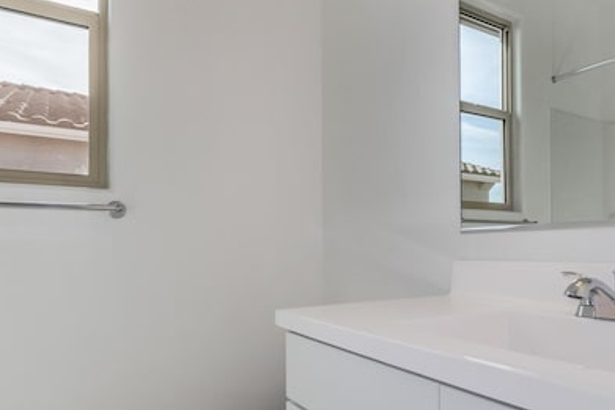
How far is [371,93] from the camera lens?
1680 millimetres

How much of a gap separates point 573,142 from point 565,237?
0.72ft

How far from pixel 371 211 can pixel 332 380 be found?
2.97 ft

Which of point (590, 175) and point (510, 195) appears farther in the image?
point (510, 195)

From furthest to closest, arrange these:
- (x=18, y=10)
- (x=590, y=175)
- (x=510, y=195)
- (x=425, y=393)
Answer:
(x=18, y=10)
(x=510, y=195)
(x=590, y=175)
(x=425, y=393)

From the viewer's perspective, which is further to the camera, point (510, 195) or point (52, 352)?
point (52, 352)

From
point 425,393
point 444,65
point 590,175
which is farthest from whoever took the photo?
point 444,65

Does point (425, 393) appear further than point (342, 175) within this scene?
No

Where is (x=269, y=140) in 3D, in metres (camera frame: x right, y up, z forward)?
(-0.14, 0.25, 1.90)

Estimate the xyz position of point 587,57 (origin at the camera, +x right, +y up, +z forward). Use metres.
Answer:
(0.62, 0.33, 0.99)

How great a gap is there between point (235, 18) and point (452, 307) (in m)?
1.40

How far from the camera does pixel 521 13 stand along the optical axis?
3.80 ft

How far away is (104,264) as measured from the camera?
1585 mm

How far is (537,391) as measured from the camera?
0.44 metres

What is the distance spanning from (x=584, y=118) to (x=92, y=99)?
4.85ft

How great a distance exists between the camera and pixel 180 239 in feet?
5.56

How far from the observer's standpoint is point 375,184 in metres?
1.63

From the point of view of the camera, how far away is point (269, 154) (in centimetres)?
189

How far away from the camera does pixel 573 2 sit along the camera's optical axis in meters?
1.04

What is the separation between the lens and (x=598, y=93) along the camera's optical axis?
961mm

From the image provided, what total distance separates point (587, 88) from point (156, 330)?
148 cm

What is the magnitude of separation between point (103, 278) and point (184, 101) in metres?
0.67

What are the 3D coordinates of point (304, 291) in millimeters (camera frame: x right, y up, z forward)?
(-6, -362, 1912)
